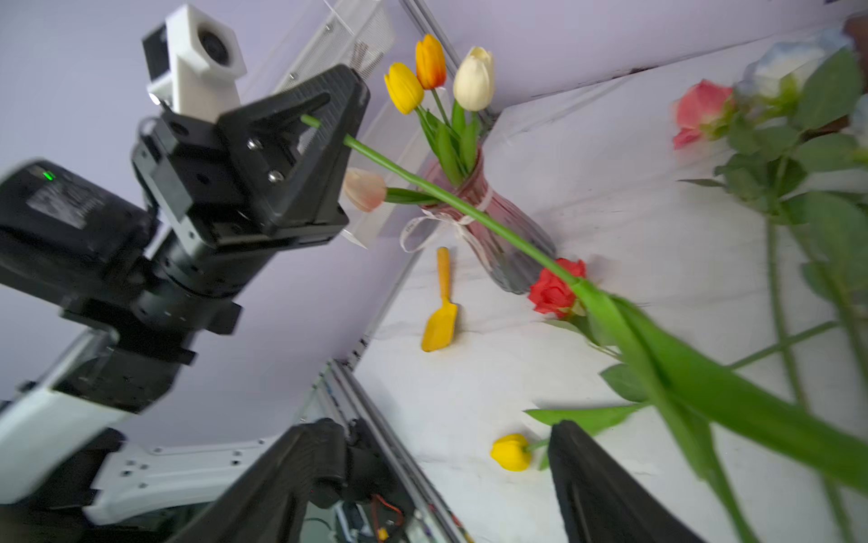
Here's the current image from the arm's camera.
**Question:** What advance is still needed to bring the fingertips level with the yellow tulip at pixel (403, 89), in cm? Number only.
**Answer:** 29.5

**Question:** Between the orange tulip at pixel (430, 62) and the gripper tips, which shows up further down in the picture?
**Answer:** the gripper tips

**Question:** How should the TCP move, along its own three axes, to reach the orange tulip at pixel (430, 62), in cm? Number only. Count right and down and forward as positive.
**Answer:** (-0.1, -12.3, 30.2)

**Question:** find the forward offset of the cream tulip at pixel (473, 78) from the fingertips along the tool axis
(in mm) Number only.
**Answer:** 227

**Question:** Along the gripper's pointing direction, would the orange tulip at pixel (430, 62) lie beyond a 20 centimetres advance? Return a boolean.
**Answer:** true

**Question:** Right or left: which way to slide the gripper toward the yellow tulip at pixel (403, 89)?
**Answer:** left

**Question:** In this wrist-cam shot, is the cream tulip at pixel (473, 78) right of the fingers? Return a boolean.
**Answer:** true

